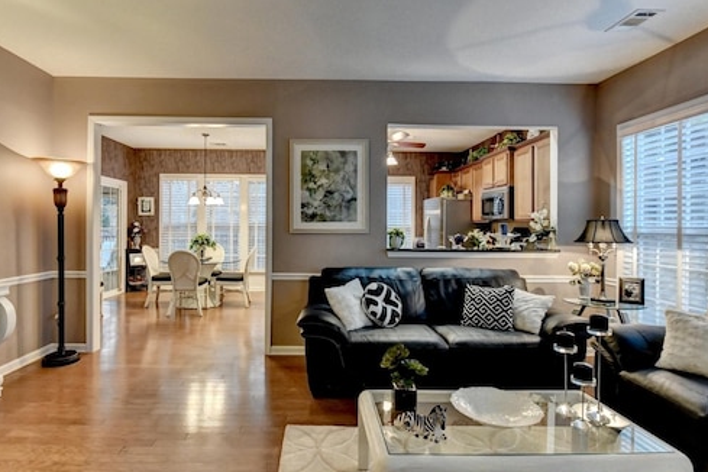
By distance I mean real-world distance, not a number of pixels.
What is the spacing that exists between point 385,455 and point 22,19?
3.69m

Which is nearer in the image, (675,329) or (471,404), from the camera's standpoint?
(471,404)

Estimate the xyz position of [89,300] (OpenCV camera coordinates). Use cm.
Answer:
(-262, 63, 427)

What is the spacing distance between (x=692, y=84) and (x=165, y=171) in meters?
7.66

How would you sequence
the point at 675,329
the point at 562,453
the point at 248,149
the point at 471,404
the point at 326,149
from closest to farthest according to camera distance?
the point at 562,453, the point at 471,404, the point at 675,329, the point at 326,149, the point at 248,149

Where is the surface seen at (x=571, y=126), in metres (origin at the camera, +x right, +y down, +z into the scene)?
(2.20, -1.12, 4.50)

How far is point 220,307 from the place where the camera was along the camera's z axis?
22.0 ft

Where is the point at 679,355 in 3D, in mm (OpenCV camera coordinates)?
(1875, 685, 2605)

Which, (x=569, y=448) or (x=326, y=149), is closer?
(x=569, y=448)

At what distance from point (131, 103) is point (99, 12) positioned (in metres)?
1.41

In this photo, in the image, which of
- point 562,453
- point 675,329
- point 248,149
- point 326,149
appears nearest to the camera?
point 562,453

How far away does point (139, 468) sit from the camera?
233cm

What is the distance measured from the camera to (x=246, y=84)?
169 inches

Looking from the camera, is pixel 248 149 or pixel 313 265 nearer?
pixel 313 265

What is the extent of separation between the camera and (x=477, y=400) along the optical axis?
2264 millimetres

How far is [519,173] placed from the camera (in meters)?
5.51

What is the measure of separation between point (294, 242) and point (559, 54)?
2.90 m

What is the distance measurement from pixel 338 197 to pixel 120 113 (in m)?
2.29

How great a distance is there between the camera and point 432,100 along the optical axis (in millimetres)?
4389

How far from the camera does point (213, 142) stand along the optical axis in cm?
736

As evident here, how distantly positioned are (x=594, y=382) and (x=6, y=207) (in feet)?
14.6

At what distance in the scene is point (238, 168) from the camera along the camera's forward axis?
316 inches

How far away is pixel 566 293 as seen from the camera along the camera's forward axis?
4.52 metres
